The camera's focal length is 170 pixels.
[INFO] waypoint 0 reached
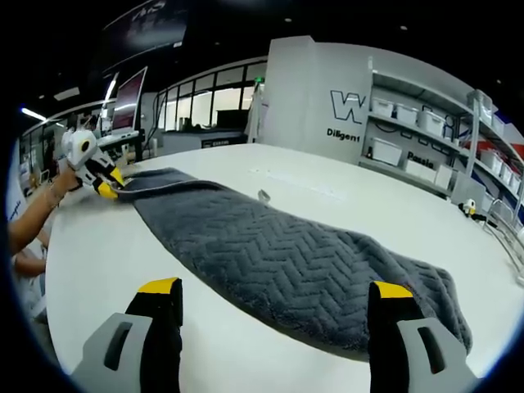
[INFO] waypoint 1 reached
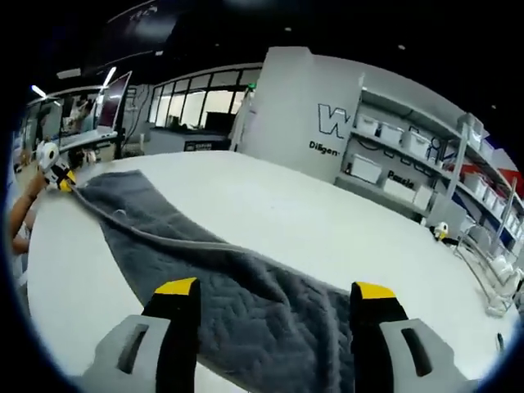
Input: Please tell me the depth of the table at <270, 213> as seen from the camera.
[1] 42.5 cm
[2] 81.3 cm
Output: 1
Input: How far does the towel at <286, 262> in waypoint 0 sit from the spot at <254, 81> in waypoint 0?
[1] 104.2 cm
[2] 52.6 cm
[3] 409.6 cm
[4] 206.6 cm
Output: 3
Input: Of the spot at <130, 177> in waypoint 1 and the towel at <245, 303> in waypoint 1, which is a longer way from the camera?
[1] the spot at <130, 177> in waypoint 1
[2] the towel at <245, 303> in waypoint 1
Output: 1
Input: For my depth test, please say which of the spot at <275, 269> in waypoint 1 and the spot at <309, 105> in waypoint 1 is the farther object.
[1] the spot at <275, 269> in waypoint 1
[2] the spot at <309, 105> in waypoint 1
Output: 2
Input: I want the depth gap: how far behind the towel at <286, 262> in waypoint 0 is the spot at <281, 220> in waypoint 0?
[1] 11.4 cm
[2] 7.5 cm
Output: 2
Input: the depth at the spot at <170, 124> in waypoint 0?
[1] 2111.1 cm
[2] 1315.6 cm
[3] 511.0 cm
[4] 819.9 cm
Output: 3
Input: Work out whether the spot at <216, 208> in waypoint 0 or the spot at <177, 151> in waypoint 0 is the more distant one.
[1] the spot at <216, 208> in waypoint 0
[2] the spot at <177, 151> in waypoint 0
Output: 2
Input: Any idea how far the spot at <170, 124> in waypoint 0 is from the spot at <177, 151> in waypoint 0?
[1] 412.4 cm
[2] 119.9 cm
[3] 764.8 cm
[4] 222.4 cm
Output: 1
